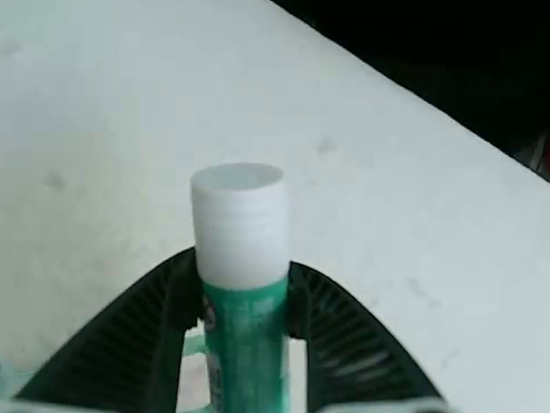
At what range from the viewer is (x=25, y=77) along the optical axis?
1.291ft

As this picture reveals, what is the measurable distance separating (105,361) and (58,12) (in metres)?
0.409

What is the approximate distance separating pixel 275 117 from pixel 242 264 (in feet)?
1.084

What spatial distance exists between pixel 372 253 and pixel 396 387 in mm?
335

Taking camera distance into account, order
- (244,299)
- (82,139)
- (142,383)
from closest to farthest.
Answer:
(142,383) < (244,299) < (82,139)

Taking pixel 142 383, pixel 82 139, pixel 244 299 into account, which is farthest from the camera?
pixel 82 139

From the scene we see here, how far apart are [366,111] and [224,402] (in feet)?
1.215

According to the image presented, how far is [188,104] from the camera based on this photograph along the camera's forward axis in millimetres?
421

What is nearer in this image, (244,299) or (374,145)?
(244,299)

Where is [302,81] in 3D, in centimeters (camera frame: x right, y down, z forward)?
(2.5, -11.3, 45.7)

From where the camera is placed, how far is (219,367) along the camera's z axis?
132 millimetres

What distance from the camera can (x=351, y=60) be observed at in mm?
478

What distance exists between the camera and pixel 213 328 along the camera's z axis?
0.129m

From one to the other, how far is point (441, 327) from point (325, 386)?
35.1 cm

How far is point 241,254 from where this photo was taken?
0.120 metres

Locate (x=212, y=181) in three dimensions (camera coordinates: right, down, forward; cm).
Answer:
(-1.5, -0.6, 12.2)

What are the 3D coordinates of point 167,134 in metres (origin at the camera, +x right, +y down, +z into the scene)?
(-0.087, -0.058, 0.407)

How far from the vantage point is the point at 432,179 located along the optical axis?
1.499ft

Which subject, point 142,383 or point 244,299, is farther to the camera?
point 244,299

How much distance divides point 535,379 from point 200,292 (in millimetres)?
383

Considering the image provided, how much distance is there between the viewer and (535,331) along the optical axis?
17.02 inches

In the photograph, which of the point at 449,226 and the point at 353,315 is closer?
the point at 353,315

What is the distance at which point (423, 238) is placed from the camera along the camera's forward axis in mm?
435
